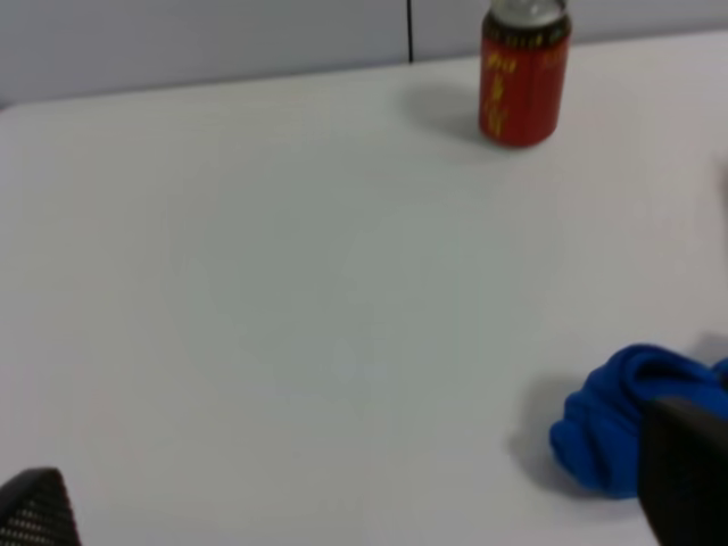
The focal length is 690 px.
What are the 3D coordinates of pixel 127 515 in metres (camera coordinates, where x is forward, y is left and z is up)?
(0.385, 0.129, -0.136)

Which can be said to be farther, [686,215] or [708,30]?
[708,30]

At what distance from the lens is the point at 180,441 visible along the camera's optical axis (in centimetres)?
41.4

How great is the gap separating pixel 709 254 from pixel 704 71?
0.242 metres

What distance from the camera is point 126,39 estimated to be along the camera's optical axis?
2.093 ft

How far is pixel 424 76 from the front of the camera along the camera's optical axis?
2.192ft

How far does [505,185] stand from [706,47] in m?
0.288

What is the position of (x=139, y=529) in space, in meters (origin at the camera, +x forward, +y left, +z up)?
(0.379, 0.121, -0.141)

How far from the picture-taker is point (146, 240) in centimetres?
53.4

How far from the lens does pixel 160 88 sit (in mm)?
676

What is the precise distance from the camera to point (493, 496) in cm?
38.1

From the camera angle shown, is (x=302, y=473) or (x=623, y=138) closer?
(x=302, y=473)

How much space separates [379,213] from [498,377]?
17.1cm

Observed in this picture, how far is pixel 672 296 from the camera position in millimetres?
469

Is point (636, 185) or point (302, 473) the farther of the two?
point (636, 185)

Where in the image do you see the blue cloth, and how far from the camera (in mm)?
(621, 414), 364 mm

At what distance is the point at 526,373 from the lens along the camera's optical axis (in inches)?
17.07

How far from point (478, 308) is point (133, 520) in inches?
9.78
